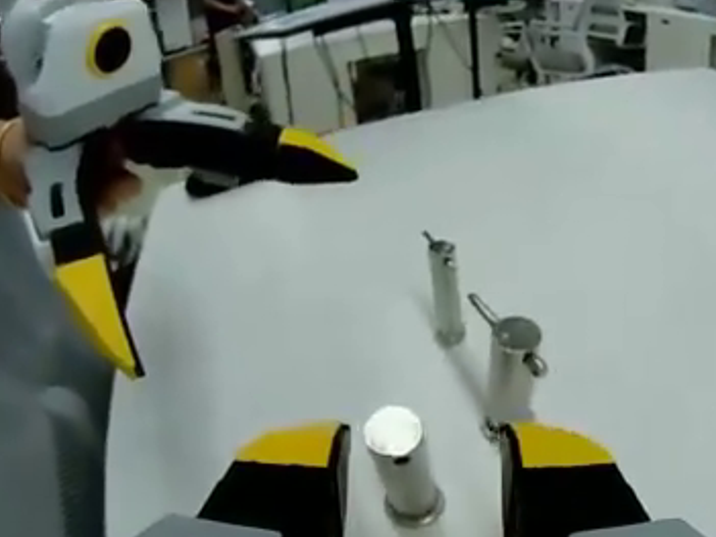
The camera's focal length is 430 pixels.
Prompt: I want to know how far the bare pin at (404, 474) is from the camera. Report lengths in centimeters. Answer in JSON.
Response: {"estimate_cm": 13.2}

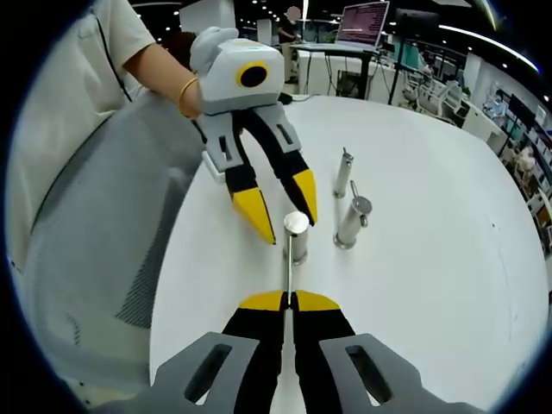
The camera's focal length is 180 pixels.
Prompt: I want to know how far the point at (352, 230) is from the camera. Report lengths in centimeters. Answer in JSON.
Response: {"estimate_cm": 16.5}

